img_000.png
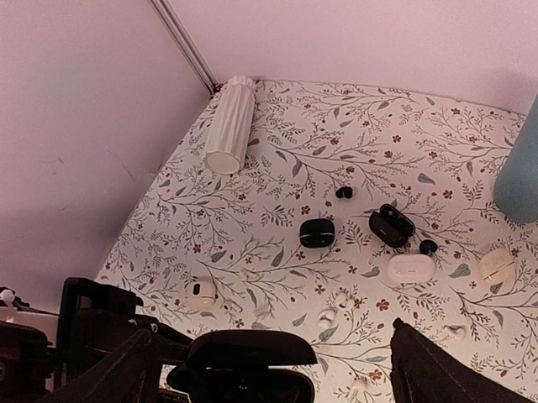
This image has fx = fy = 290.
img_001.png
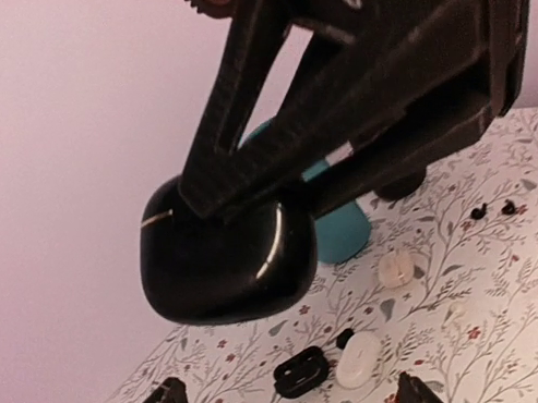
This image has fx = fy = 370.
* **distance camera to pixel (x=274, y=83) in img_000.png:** 690 millimeters
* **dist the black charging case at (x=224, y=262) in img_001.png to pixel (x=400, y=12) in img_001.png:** 68 millimeters
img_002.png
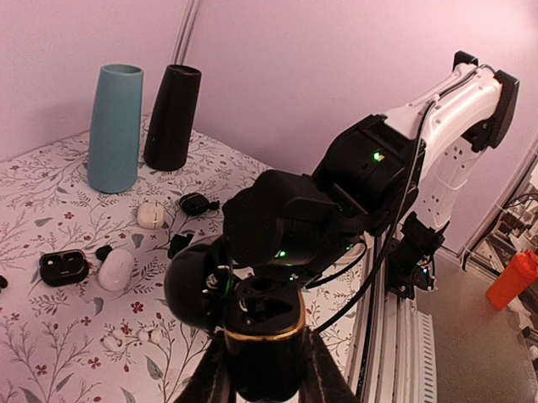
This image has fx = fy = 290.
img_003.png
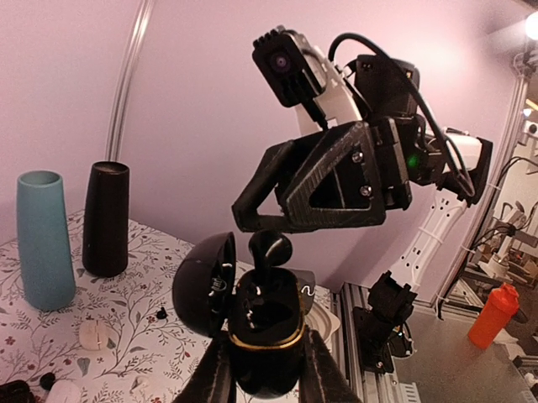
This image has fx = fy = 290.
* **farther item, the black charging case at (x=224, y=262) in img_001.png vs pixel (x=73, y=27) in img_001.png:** pixel (x=73, y=27) in img_001.png
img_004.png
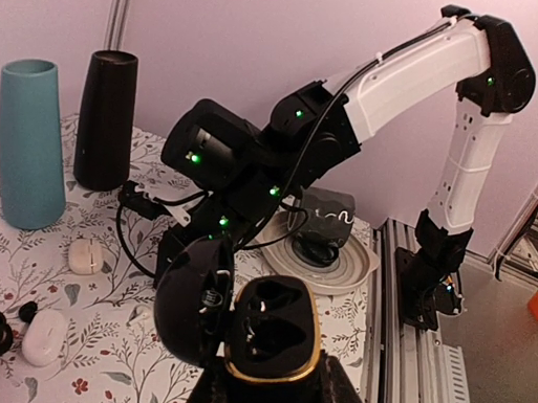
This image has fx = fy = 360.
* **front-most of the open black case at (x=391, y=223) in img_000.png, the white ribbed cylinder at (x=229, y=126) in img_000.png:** the open black case
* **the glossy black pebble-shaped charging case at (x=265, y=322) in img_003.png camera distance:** 78 millimeters
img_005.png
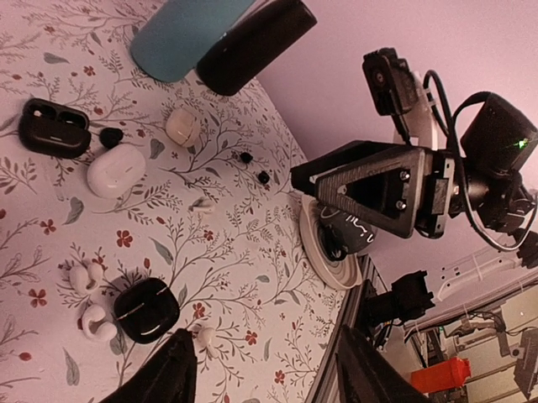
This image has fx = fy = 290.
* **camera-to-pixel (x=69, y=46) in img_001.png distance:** 521 millimeters
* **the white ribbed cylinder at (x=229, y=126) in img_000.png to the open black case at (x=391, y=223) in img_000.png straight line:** 344 millimeters
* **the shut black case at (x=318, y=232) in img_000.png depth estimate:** 415 millimeters
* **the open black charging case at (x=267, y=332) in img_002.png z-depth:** 68 millimeters
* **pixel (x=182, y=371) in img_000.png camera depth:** 102 millimeters
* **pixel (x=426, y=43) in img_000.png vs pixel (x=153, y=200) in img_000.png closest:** pixel (x=426, y=43) in img_000.png
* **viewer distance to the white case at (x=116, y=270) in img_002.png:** 323 millimeters
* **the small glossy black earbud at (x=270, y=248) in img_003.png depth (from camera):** 107 millimeters
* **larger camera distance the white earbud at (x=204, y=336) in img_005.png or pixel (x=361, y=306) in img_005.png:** pixel (x=361, y=306) in img_005.png
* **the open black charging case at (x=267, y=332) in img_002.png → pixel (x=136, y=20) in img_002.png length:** 753 millimeters
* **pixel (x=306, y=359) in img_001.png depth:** 394 millimeters
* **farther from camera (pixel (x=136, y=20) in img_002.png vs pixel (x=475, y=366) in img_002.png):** pixel (x=136, y=20) in img_002.png
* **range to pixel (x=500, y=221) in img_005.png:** 228 millimeters
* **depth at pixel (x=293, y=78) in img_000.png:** 665 millimeters
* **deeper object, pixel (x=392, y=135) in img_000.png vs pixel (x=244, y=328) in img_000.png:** pixel (x=392, y=135) in img_000.png
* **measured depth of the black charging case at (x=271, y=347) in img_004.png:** 83 millimeters
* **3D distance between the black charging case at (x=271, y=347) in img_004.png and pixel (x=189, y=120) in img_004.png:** 255 millimeters
